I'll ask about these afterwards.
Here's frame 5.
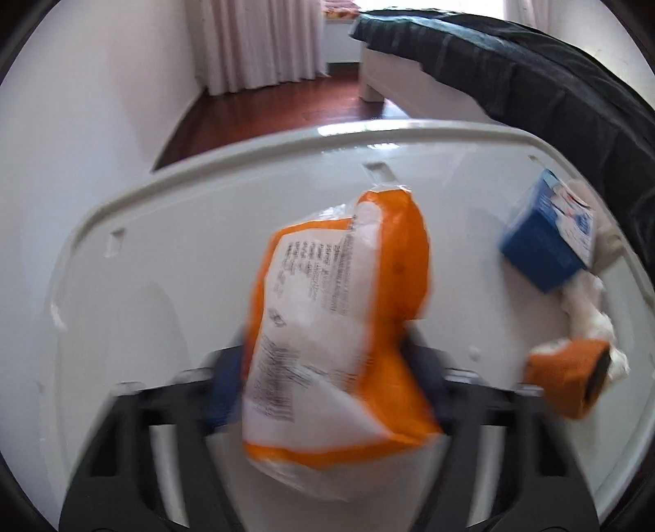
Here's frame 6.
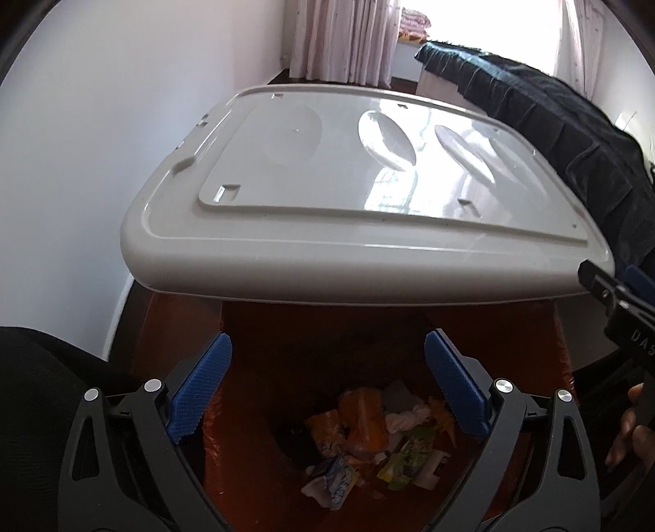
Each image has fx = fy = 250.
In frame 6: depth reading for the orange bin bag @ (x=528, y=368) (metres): 0.214
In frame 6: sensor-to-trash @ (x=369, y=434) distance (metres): 0.326
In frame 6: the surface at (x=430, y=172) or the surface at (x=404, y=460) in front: surface at (x=430, y=172)
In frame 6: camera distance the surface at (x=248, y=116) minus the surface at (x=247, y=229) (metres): 0.129
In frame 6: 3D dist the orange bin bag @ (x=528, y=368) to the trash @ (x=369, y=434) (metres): 0.252
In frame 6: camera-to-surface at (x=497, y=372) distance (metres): 0.269
